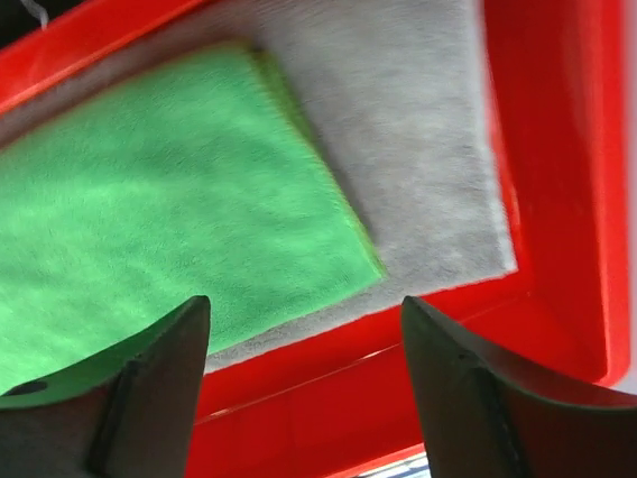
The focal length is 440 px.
3D distance between the surface at (x=505, y=159) and the green towel @ (x=148, y=242)	190 millimetres
the surface at (x=437, y=242) depth beyond the surface at (x=449, y=356)	149 millimetres
